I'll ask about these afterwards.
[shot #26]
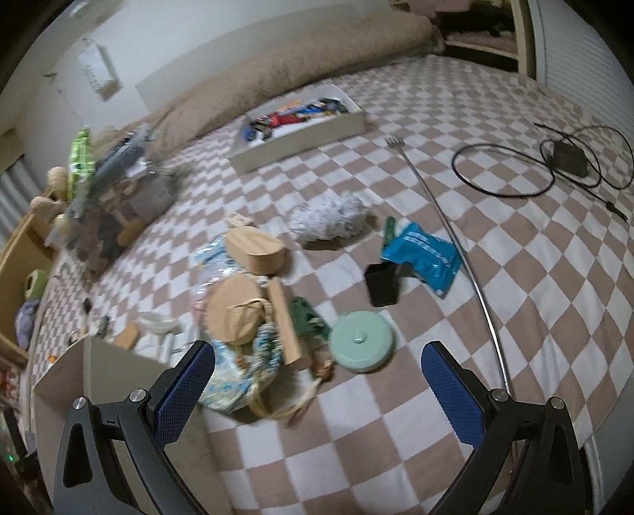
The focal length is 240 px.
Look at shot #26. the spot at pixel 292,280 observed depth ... 251mm
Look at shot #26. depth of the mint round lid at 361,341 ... 177mm
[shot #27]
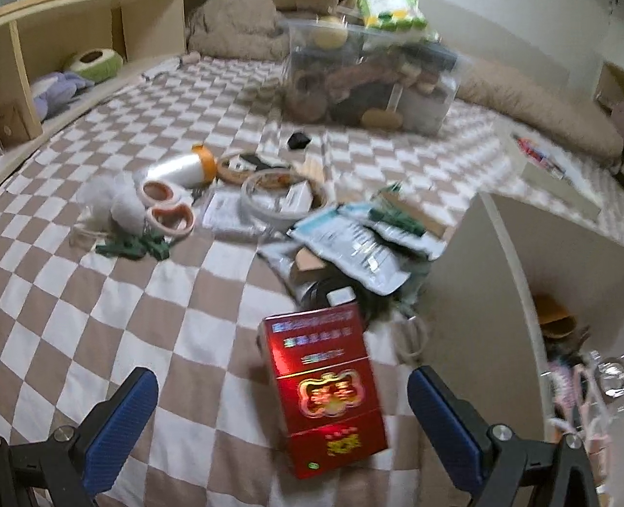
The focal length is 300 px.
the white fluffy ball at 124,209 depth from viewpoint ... 211mm
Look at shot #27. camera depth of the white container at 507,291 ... 117mm
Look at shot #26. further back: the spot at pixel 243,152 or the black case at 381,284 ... the spot at pixel 243,152
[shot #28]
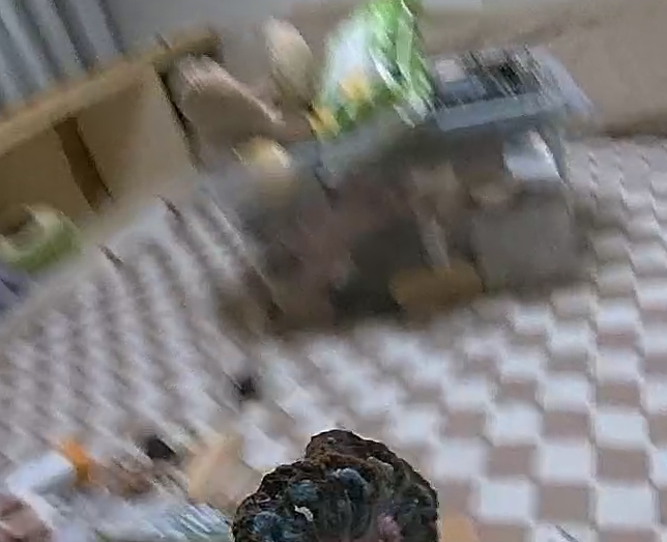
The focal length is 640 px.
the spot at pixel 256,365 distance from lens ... 651mm
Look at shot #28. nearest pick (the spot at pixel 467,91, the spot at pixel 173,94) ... the spot at pixel 467,91
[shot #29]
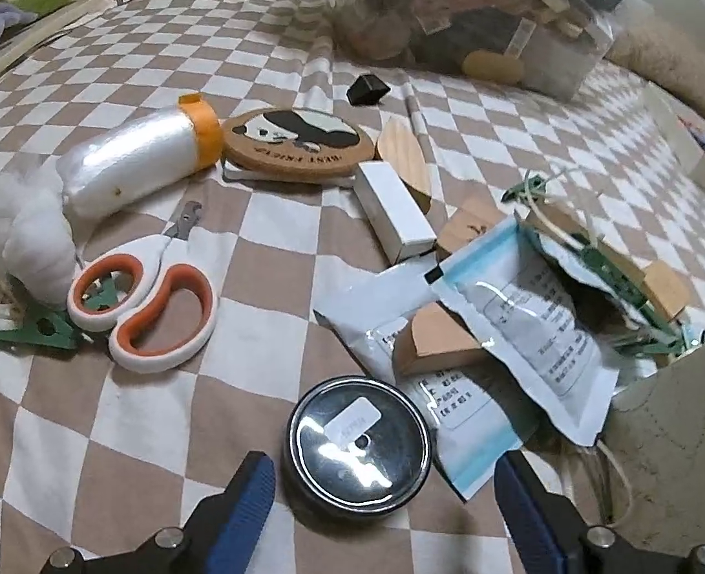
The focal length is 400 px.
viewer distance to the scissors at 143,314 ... 138mm
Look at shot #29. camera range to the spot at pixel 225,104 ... 276mm
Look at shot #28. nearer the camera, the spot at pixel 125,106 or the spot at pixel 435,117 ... the spot at pixel 435,117
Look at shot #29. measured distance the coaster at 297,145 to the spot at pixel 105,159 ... 111mm
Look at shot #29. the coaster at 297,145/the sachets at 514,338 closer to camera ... the sachets
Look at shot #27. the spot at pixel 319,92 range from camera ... 484mm
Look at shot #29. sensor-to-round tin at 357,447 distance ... 117mm
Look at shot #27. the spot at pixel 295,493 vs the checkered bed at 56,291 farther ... the checkered bed at 56,291
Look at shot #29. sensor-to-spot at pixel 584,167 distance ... 323mm
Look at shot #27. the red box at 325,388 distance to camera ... 142mm
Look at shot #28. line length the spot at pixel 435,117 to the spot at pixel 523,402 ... 254mm
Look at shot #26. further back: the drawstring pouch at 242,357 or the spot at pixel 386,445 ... the drawstring pouch at 242,357
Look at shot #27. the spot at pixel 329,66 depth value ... 441mm
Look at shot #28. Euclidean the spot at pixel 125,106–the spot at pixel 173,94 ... 101mm
